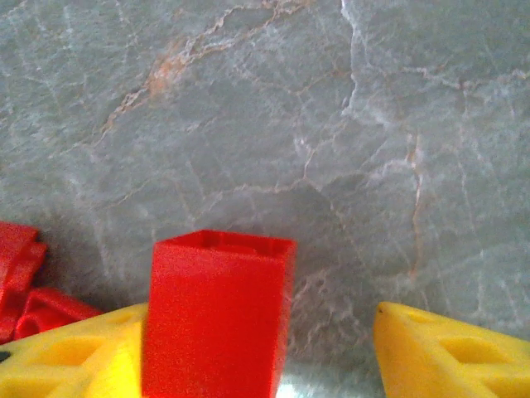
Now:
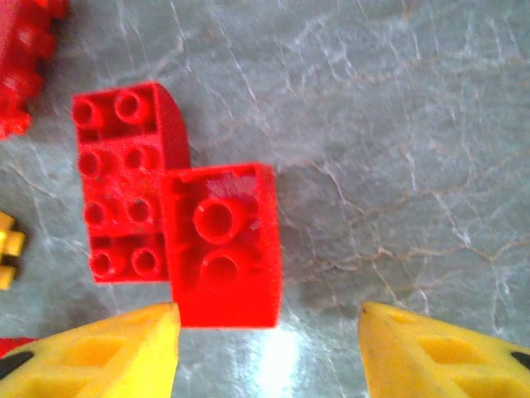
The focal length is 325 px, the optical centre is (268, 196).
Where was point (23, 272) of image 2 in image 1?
out of view
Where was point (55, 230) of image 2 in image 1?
out of view
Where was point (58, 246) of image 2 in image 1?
out of view
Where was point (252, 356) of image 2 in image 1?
out of view
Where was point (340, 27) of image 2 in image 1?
[344, 284]
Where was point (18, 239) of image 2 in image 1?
out of view
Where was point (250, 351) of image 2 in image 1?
out of view
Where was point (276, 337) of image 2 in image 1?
out of view
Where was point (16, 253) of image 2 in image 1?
out of view
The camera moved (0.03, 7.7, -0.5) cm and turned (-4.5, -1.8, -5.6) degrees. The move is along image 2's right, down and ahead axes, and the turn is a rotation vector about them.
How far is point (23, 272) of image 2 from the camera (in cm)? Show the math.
Same point in image 1: out of view, so can't triangulate
Depth ≈ 13.9 cm
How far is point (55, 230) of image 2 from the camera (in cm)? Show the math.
Same point in image 1: out of view, so can't triangulate
Depth ≈ 13.4 cm
